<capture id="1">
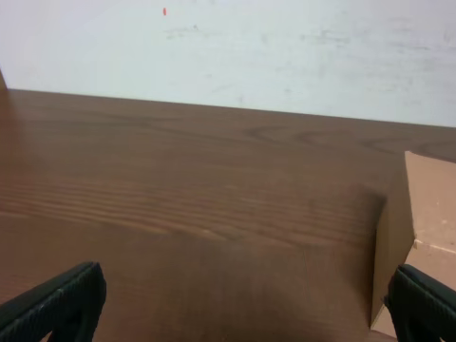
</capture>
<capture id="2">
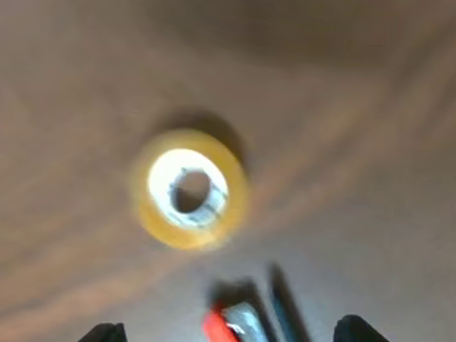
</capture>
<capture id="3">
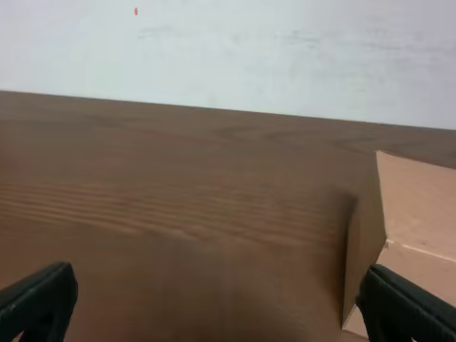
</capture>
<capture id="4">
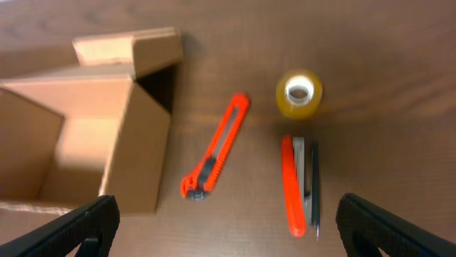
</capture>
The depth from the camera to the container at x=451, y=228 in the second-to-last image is 21.0 cm.
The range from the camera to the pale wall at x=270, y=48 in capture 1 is 54.6 cm.
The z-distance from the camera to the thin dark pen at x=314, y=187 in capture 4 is 25.6 cm.
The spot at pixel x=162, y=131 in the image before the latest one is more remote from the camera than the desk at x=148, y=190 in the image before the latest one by 13.2 cm.
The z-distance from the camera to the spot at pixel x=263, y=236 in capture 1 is 33.5 cm.
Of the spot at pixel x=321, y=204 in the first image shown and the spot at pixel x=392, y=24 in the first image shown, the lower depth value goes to the spot at pixel x=321, y=204 in the first image shown.
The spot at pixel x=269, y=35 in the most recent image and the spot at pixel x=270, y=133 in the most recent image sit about 14.9 cm from each other.
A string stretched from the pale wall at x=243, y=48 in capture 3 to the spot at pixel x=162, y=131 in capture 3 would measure 20.7 cm.
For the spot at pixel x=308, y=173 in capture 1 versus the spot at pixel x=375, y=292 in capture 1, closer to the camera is the spot at pixel x=375, y=292 in capture 1.
